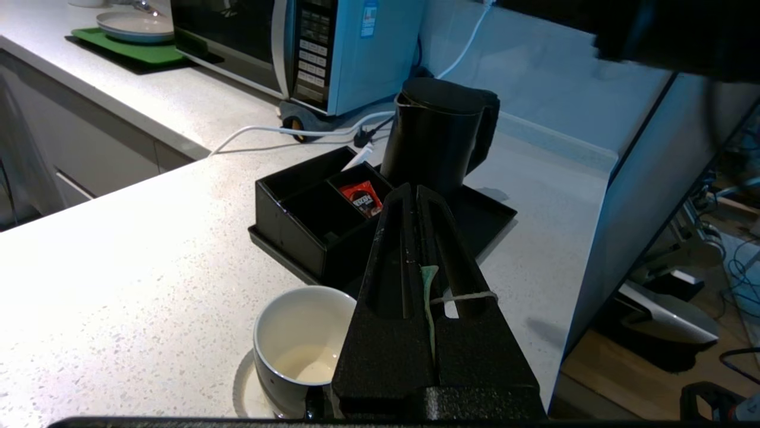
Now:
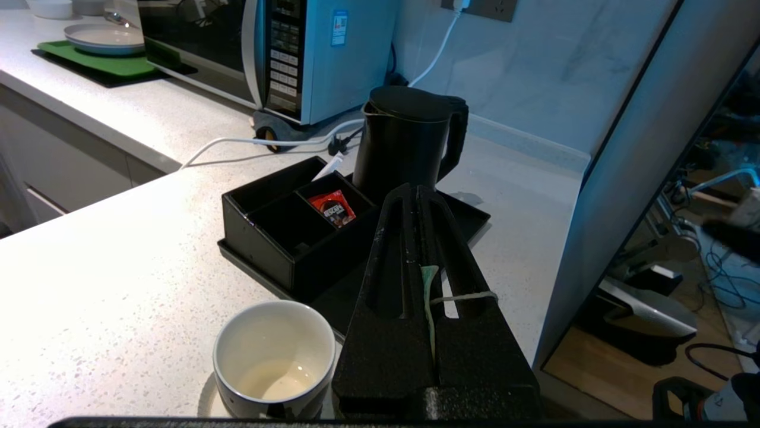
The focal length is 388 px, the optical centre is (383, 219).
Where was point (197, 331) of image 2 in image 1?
[229, 314]
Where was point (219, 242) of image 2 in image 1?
[250, 229]
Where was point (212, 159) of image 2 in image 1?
[240, 147]
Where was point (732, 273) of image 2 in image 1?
[756, 282]
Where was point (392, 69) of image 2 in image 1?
[417, 62]
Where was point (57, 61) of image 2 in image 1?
[89, 48]
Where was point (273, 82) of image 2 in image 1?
[301, 72]
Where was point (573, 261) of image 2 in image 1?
[594, 262]
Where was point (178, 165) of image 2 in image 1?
[207, 152]
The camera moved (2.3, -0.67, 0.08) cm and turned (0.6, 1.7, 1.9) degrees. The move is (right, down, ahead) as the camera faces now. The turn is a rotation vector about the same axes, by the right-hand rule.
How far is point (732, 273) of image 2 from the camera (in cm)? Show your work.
Same point in image 1: (756, 282)
Lens distortion: small
With the camera's turn undone = (756, 282) rotated by (-0.6, -1.7, -1.9) degrees = (737, 272)
Shift in x = 737 − 732 = 5 px, too small to triangulate
Depth ≈ 231.8 cm
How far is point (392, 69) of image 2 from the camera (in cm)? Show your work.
Same point in image 1: (417, 62)
Lens distortion: small
With the camera's turn undone = (417, 62) rotated by (-0.6, -1.7, -1.9) degrees = (400, 66)
Shift in x = 400 − 392 = 8 px, too small to triangulate
Depth ≈ 99.4 cm
